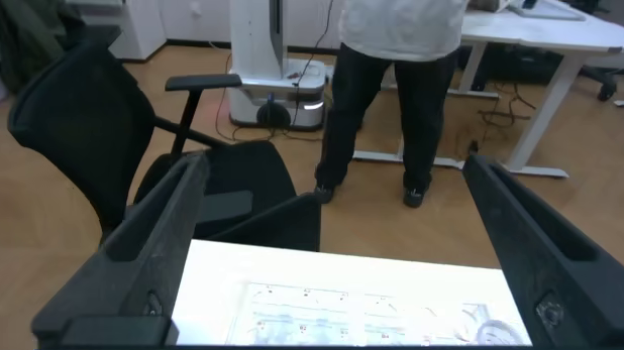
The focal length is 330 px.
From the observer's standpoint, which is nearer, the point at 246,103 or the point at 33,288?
the point at 33,288

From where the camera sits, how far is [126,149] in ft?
2.491

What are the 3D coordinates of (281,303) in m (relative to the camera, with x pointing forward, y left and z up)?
(0.305, 0.029, -0.120)

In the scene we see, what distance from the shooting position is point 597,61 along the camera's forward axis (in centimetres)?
290.3

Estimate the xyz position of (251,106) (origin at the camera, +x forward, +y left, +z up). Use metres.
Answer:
(1.908, 0.352, 0.402)

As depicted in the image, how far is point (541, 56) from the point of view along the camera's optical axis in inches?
106.21

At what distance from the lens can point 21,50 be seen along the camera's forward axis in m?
1.774

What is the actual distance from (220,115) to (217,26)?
1405 mm

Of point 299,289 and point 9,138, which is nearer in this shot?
point 299,289

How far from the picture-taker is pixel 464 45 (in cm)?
282.4

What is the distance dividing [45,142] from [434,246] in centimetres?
130.5

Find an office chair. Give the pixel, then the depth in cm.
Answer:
[114, 125], 72.7 cm

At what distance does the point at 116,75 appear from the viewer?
797 mm

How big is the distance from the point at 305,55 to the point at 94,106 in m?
2.573

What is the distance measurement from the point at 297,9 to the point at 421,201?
2.175 m

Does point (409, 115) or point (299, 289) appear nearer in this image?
point (299, 289)

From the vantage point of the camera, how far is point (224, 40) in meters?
3.097

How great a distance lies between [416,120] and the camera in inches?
48.59
